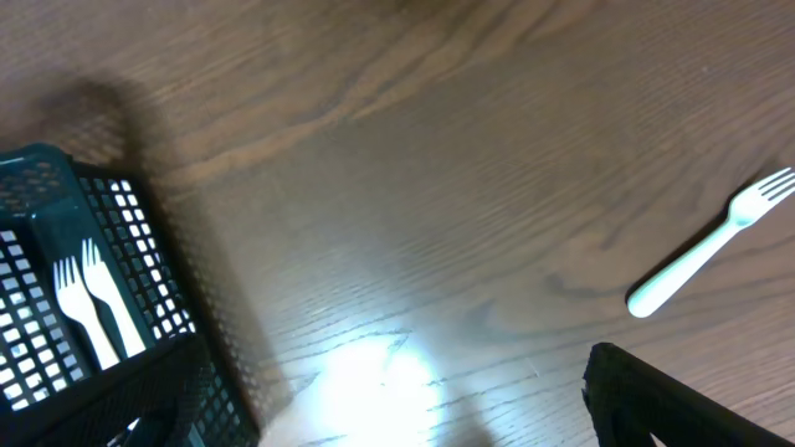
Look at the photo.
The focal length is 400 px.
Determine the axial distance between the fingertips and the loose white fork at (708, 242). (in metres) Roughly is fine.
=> Around 0.22 m
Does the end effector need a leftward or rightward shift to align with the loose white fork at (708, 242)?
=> Right
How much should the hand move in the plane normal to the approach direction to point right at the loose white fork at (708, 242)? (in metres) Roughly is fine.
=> 0.25 m to the right; 0.08 m down
